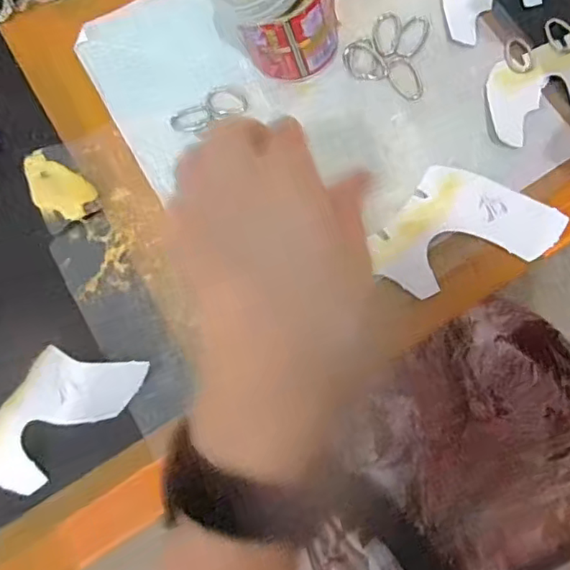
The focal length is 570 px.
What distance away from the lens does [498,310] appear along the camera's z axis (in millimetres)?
574

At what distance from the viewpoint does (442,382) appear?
51.6cm

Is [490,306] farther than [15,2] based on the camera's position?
Yes

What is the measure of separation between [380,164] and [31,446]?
27.7 centimetres

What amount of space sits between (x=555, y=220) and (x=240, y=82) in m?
0.234

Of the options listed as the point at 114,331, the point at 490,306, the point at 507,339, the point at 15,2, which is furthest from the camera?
the point at 490,306

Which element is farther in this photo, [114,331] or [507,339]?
[507,339]

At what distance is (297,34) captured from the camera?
34.4 cm

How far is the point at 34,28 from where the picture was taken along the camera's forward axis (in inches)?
17.48

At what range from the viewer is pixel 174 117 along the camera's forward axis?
1.329 ft

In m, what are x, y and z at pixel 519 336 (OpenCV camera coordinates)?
(0.229, 0.048, 0.526)

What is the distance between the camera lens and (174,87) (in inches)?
16.08

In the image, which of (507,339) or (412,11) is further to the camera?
(507,339)

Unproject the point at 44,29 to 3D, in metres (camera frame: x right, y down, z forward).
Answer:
(-0.171, -0.190, 0.444)

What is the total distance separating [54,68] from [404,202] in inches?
10.80

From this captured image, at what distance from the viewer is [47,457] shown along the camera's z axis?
0.385 metres

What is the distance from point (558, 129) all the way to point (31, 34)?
382mm

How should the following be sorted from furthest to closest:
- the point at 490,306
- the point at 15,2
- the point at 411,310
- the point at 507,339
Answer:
the point at 490,306, the point at 507,339, the point at 15,2, the point at 411,310

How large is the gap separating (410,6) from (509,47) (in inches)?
3.03

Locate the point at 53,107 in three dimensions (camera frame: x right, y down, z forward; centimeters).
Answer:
(-15.9, -12.9, 43.3)

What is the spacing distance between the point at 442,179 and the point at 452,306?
8.3cm

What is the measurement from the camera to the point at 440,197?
35.5 cm

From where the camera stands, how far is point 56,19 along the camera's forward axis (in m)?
0.445
